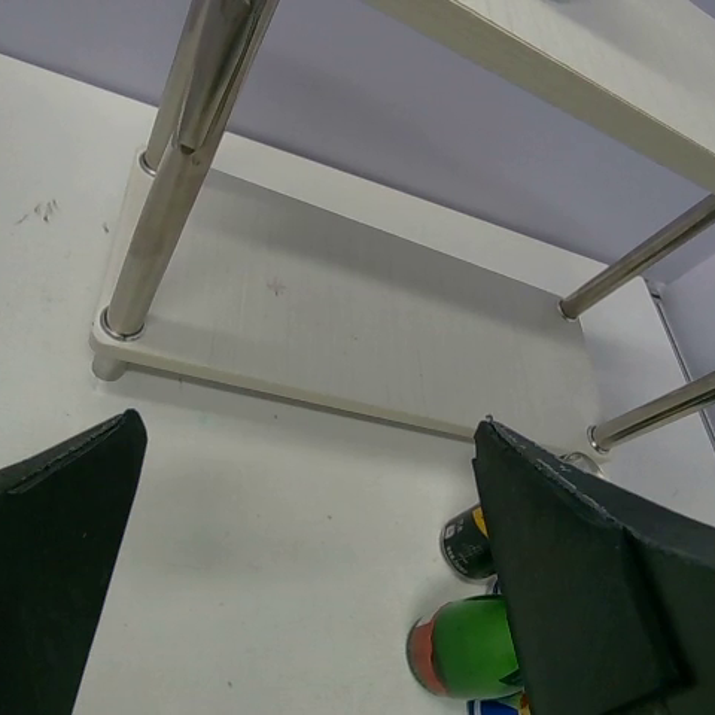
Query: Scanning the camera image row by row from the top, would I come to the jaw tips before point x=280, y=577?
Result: yes
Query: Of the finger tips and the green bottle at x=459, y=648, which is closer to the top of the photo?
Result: the finger tips
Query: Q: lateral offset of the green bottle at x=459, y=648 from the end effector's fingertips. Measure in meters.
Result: 0.095m right
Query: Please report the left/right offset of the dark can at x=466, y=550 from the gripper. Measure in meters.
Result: 0.118m right
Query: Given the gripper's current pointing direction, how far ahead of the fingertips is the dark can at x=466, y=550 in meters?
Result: around 0.107m
